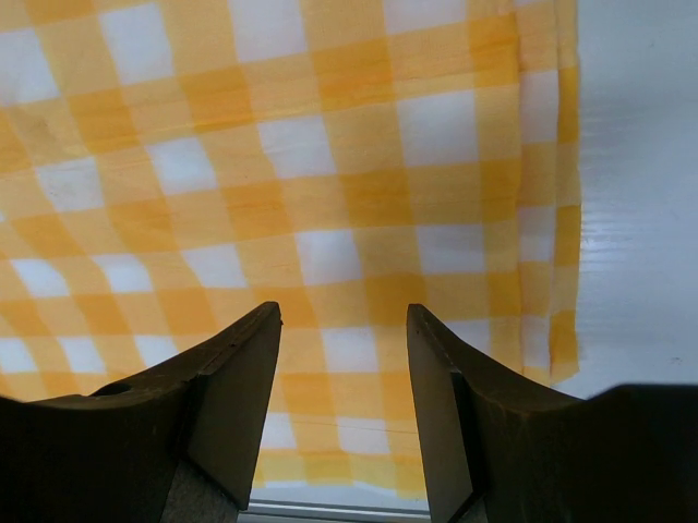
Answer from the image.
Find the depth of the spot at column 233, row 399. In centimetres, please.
It's about 9.8 centimetres away.
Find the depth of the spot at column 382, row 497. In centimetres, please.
It's about 26.4 centimetres away.
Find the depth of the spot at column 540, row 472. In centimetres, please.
It's about 4.9 centimetres away.
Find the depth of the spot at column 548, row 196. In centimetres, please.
It's about 15.8 centimetres away.
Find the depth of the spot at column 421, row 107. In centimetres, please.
It's about 14.9 centimetres away.
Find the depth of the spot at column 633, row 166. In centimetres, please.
It's about 15.4 centimetres away.
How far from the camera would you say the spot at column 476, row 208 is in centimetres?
The spot at column 476, row 208 sits about 16.2 centimetres away.
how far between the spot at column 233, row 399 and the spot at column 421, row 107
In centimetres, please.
11.1 centimetres
